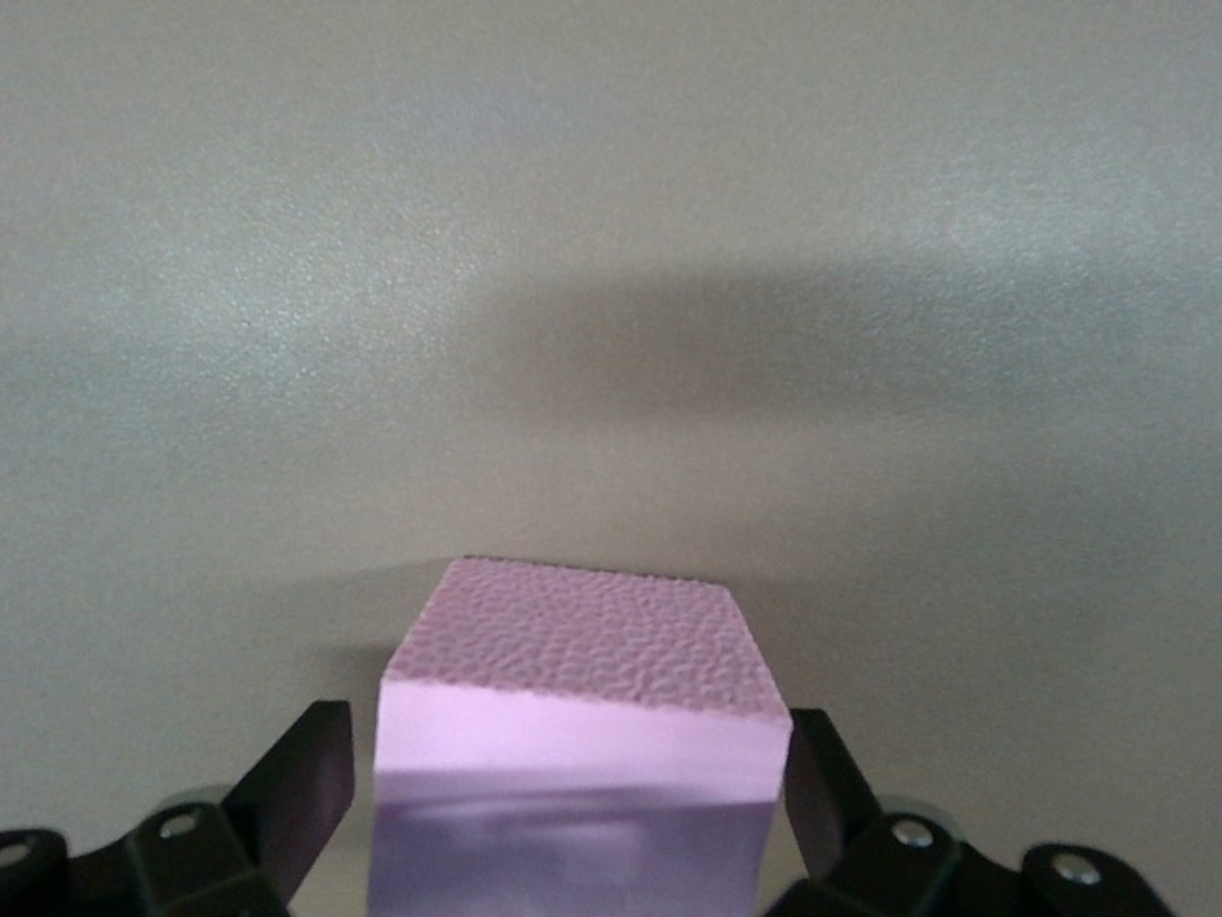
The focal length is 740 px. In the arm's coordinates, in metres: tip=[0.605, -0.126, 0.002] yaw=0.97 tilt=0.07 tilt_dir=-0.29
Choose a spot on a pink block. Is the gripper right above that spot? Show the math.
Pink block: pixel (573, 669)
Spot straight below the gripper: (571, 728)
Error right in the image ≈ 0.003 m
Error up in the image ≈ 0.037 m
Image right, in the arm's axes = (cos(yaw), sin(yaw)) = (cos(0.97), sin(0.97)) = (0.565, 0.825)
Image up, in the arm's axes = (-sin(yaw), cos(yaw)) = (-0.825, 0.565)
Move = error right × image right + error up × image up = 0.003 × (0.565, 0.825) + 0.037 × (-0.825, 0.565) = (-0.029, 0.023) m
Target = tip + move = (0.605, -0.126) + (-0.029, 0.023) = (0.576, -0.103) m
Length of the move = √((-0.029)² + 0.023²) = 0.037 m
Lined up (within 0.02 m)? 0.037 ≥ 0.02, so no
